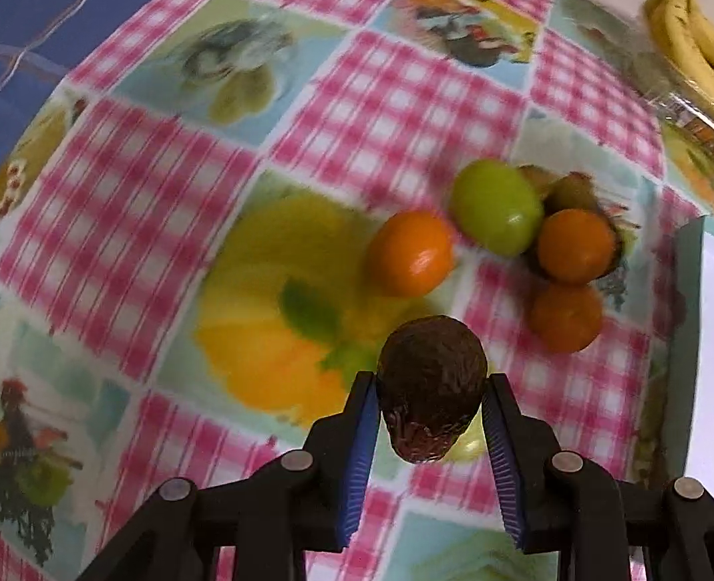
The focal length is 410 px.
**Which is nearer to the camera, would you say: pixel (131, 35) or pixel (117, 456)?**
pixel (117, 456)

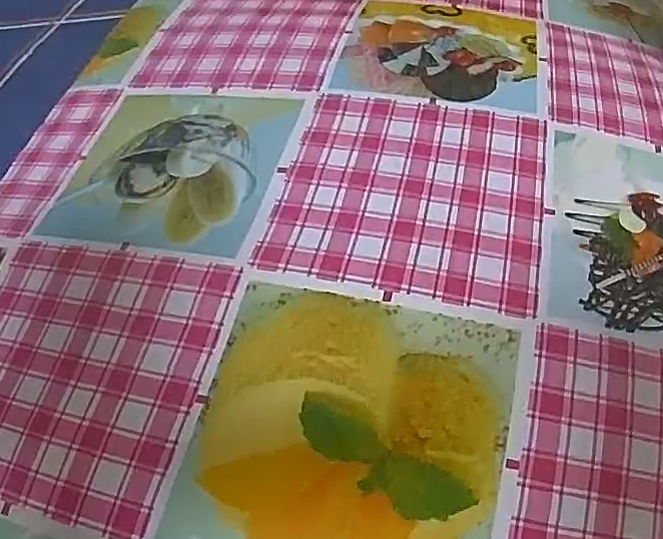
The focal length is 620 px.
**Which is nearer to the camera, would you say: pixel (393, 383) or pixel (349, 91)?**
pixel (393, 383)

